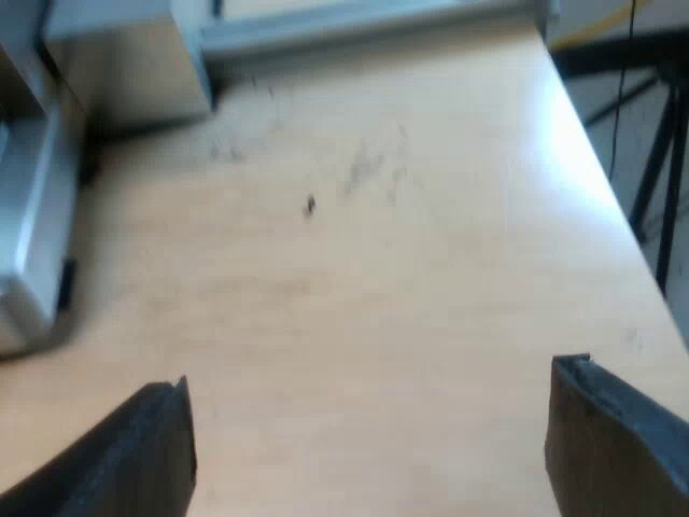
I'd like the distance from the camera to the surface at (12, 284).
(A) 61.2 centimeters
(B) 30.9 centimeters
(C) 43.5 centimeters
(D) 86.1 centimeters
=> B
I'd like the distance from the camera to the surface at (670, 210).
(A) 104.4 centimeters
(B) 56.6 centimeters
=> A
I'd like the distance from the camera to the surface at (542, 206).
(A) 56.0 centimeters
(B) 14.1 centimeters
(C) 35.4 centimeters
(D) 22.4 centimeters
=> C
I'd like the distance from the camera to the surface at (294, 324).
(A) 33.0 centimeters
(B) 17.2 centimeters
=> A
I'd like the distance from the camera to the surface at (225, 103).
(A) 44.4 centimeters
(B) 85.2 centimeters
(C) 23.2 centimeters
=> A
I'd like the distance from the camera to the surface at (551, 306).
(A) 50.4 centimeters
(B) 80.4 centimeters
(C) 31.6 centimeters
=> C
